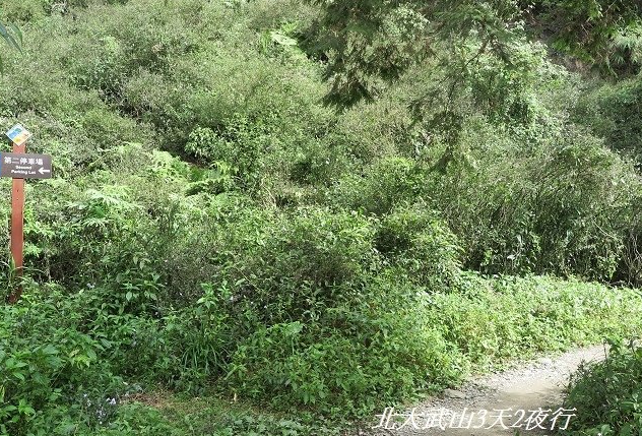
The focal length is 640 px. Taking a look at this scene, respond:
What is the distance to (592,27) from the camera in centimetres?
520

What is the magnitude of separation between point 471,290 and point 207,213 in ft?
10.9

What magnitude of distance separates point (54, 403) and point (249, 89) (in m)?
8.12

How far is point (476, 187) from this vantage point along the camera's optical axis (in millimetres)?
9285

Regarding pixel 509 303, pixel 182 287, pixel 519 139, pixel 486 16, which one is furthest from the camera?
pixel 519 139

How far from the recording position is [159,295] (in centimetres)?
604

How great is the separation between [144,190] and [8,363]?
500cm

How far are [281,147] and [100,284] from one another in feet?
15.8

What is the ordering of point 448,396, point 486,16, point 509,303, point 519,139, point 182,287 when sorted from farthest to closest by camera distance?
point 519,139 > point 509,303 > point 182,287 > point 448,396 > point 486,16

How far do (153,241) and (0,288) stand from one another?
58.7 inches

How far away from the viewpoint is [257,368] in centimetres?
513

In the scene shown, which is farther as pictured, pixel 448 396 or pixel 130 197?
pixel 130 197

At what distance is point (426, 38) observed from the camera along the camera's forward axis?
510 centimetres

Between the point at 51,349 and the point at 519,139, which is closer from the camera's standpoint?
the point at 51,349

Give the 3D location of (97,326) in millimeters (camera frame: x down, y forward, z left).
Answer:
(928, 5476, 1912)

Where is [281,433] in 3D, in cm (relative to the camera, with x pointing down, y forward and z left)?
(145, 432, 26)

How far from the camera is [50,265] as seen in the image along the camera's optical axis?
7.14m

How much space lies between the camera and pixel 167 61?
12.4m

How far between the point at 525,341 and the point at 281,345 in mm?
2780

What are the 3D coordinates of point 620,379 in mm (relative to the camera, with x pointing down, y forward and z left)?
(1044, 4182, -1934)

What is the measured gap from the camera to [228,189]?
9.85 meters

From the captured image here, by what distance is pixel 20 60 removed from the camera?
1095 centimetres

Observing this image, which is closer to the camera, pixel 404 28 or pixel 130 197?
pixel 404 28
